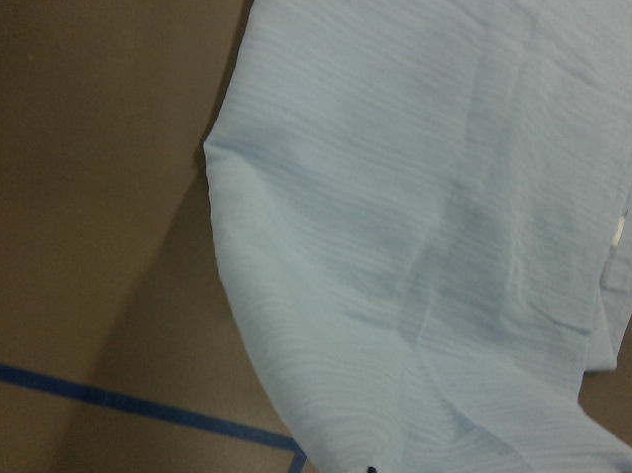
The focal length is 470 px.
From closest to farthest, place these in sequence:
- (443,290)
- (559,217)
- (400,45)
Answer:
(400,45) < (443,290) < (559,217)

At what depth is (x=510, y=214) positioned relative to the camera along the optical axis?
36.2cm

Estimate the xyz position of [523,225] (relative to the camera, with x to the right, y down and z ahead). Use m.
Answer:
(0.162, -0.009, 0.366)

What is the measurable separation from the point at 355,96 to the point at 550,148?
0.166 m

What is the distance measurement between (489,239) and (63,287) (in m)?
0.295

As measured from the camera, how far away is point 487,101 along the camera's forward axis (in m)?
0.347

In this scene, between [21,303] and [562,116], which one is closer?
[21,303]

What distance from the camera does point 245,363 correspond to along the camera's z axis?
317 mm

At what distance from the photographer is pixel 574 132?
372 mm

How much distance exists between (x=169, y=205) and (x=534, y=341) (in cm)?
30.2

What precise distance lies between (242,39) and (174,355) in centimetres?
20.5

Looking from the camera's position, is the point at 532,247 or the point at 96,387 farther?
the point at 532,247

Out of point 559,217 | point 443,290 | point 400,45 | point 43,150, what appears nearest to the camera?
point 43,150

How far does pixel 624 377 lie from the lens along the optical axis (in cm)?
41.9

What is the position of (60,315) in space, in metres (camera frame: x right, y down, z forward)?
(-0.154, 0.047, 0.282)

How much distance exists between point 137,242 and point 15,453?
0.147 metres

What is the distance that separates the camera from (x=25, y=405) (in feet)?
0.922

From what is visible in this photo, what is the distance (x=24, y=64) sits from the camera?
0.870 ft

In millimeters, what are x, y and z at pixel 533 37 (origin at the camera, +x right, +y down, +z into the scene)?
(164, -150, 353)

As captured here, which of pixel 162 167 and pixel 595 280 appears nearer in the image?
pixel 162 167

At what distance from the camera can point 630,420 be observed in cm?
42.6

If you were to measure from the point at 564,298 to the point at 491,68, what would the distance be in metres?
0.196

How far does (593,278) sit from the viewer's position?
1.299 ft
